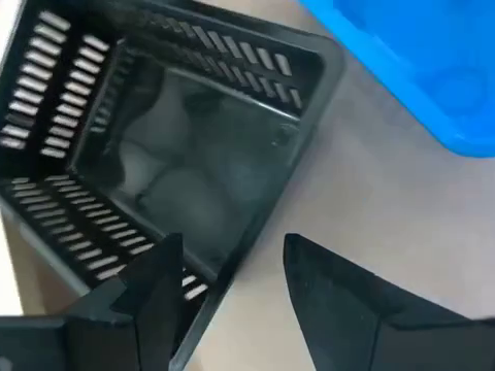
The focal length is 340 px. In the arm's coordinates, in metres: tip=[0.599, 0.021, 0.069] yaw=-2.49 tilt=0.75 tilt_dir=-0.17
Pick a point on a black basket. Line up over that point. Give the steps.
Black basket: pixel (161, 96)
Spot straight below the gripper: (272, 246)
Gap right in the image ≈ -0.057 m
Gap up in the image ≈ 0.079 m
Image right, in the arm's axes = (cos(yaw), sin(yaw)) = (cos(-2.49), sin(-2.49)) = (-0.795, -0.606)
Image up, in the arm's axes = (-sin(yaw), cos(yaw)) = (0.606, -0.795)
Move = gap right · image right + gap up · image up = -0.057 · (-0.795, -0.606) + 0.079 · (0.606, -0.795) = (0.093, -0.028) m
Target = tip + move = (0.599, 0.021) + (0.093, -0.028) = (0.692, -0.007) m
Distance to move = √(0.093² + (-0.028)²) = 0.097 m
Lined up before the move (within 0.02 m)? 0.097 ≥ 0.02, so no
